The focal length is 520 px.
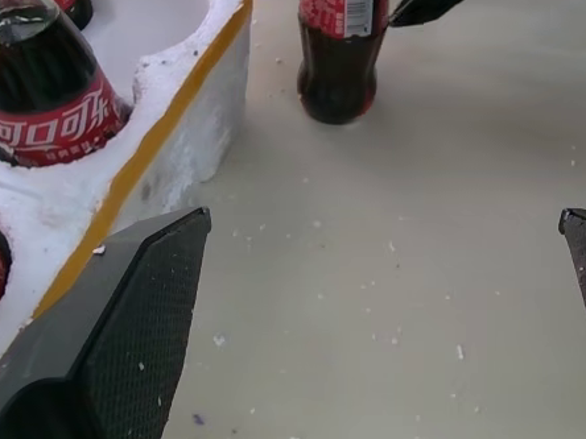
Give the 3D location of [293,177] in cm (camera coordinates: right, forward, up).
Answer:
(0.1, 33.4, 2.7)

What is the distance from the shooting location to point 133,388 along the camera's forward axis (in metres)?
0.07

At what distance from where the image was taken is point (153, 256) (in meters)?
0.08

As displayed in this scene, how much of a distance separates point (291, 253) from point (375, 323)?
0.06 metres

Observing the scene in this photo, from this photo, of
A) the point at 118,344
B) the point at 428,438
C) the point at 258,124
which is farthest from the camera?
the point at 258,124

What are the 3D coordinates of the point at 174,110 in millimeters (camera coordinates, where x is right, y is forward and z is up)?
(-54, 244, 51)

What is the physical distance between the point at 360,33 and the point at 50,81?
0.550ft

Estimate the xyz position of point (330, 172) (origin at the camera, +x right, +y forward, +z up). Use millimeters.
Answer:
(24, 337, 31)

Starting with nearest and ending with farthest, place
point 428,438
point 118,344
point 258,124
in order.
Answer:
point 118,344
point 428,438
point 258,124

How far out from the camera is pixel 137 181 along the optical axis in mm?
230

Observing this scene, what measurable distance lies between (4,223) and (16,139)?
3.6cm

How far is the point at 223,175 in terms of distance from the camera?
334 mm

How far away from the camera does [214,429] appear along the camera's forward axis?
0.838 ft

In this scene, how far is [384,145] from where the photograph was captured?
350 mm

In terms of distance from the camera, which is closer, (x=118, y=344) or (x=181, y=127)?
(x=118, y=344)

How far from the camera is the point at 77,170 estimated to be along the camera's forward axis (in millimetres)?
218

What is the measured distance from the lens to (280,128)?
0.36 meters

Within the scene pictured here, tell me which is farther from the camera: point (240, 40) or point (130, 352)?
point (240, 40)

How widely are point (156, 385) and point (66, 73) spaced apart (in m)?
0.17

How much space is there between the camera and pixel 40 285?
0.19m

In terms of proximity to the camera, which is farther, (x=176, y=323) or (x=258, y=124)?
(x=258, y=124)

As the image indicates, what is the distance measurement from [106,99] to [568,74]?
1.144ft

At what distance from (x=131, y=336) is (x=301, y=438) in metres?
0.20
